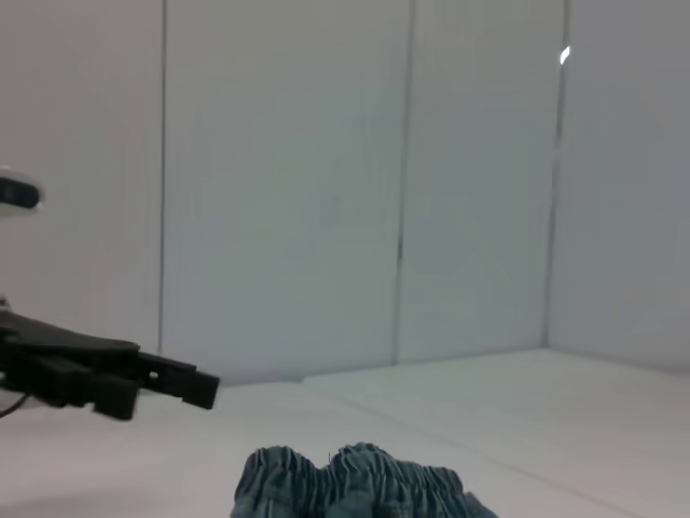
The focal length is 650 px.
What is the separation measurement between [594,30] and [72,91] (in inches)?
33.54

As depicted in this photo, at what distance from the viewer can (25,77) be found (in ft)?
2.298

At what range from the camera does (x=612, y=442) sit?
0.717m

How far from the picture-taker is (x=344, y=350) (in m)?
0.971

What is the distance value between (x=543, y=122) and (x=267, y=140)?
53.1 centimetres

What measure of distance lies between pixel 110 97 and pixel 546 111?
729mm

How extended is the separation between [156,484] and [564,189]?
2.926 ft

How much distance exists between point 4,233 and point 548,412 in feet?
2.204

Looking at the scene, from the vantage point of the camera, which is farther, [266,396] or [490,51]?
[490,51]

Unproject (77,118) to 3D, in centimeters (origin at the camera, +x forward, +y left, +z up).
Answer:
(73.3, 30.6, 15.8)

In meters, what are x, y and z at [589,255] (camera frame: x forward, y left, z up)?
(1.158, -0.418, 0.009)

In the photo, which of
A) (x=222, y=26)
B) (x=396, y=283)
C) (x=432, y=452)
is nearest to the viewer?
(x=432, y=452)

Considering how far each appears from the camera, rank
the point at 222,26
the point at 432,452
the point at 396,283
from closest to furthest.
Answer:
the point at 432,452 → the point at 222,26 → the point at 396,283

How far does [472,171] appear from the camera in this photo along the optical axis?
1.064m

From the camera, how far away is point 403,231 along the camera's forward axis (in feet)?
3.288

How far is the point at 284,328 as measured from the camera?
0.909 meters

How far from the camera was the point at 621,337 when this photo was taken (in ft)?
3.703

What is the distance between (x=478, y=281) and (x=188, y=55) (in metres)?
0.587

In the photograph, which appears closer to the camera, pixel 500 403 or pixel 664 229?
pixel 500 403

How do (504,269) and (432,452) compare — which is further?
(504,269)

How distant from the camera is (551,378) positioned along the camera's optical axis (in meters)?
1.035

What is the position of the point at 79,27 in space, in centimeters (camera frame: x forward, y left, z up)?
(72.3, 29.9, 25.6)

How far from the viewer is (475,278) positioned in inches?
43.27
